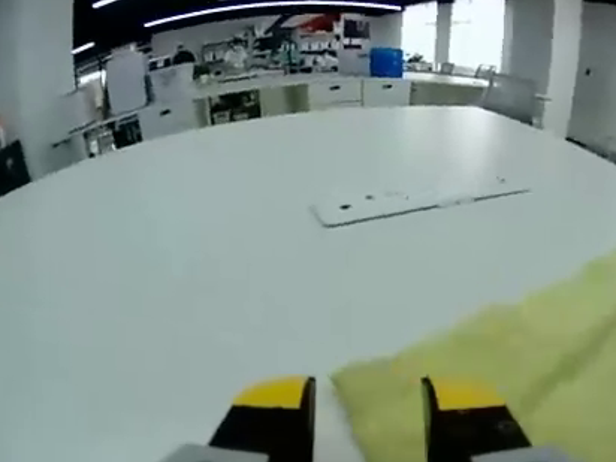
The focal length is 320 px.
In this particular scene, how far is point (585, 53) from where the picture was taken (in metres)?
2.615

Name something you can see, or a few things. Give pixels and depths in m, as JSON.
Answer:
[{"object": "white table", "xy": [145, 284], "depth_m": 0.247}, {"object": "yellow garment", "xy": [577, 359], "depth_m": 0.130}]

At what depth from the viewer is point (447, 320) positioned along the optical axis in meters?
0.186

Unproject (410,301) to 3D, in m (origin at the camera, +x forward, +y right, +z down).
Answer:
(0.207, 0.070, 0.049)

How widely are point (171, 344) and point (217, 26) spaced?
656.1cm

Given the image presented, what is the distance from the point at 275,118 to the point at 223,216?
55.3 centimetres

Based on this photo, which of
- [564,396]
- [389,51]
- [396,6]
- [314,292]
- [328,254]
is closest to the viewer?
[564,396]

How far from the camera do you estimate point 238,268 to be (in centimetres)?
25.7

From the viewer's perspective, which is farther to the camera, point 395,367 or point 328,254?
point 328,254

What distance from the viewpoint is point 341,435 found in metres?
0.130

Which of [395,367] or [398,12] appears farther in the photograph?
[398,12]

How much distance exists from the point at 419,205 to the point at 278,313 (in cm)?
19.9

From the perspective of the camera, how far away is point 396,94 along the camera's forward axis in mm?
2195

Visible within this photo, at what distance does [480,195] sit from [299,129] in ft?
1.450

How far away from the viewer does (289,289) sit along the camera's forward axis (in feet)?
0.752

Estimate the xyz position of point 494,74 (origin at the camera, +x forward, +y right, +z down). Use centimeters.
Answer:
(219.6, 157.7, -144.6)

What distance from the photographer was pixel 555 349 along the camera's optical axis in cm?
14.2

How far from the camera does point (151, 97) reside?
1.874m
